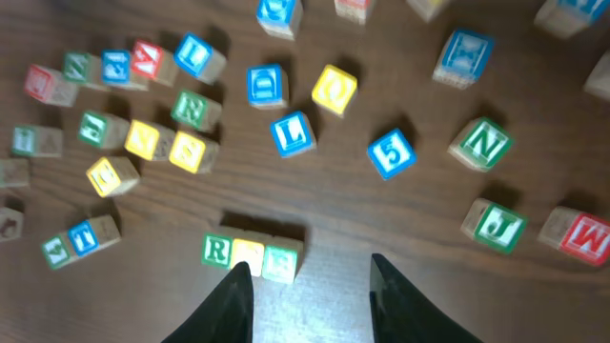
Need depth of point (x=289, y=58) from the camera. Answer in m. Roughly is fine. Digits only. 0.29
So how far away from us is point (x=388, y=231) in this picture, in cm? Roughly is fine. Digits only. 28
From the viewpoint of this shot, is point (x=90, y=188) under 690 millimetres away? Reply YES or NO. YES
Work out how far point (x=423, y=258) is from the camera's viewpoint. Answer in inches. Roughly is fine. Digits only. 11
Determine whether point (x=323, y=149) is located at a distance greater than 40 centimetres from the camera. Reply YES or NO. NO
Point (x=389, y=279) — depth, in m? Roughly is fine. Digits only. 0.08
